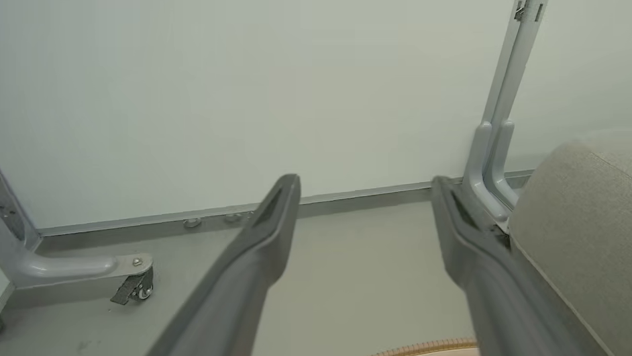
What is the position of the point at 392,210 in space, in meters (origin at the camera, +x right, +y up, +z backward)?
(0.187, -0.081, -0.796)

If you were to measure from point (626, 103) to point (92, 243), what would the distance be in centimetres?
130.1

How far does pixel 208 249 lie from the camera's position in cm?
70.5

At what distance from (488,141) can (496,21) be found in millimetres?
266

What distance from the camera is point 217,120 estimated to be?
59.4cm

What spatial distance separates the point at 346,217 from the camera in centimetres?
77.8

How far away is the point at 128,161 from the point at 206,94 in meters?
0.186

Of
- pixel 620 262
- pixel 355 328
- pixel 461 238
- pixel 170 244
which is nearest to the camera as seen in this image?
pixel 461 238

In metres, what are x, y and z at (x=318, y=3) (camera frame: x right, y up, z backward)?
(0.004, 0.277, -0.516)

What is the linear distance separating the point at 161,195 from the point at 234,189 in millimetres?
133

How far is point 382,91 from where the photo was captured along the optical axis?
2.036ft

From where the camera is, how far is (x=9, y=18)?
45.7 centimetres

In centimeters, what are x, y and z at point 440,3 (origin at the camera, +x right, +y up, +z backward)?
(21.7, 30.7, -54.6)

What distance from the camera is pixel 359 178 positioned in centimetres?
72.9

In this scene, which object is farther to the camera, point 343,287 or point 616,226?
point 343,287

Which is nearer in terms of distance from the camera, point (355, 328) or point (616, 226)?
point (616, 226)

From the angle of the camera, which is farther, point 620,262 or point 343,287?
point 343,287

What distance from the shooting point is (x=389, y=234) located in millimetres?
730

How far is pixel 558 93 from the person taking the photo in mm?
698

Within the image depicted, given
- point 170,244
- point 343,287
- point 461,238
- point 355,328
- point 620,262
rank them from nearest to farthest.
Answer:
point 461,238 → point 620,262 → point 355,328 → point 343,287 → point 170,244

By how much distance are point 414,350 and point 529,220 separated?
0.316 metres

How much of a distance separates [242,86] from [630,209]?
59.0 cm

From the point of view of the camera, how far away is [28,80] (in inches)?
19.94
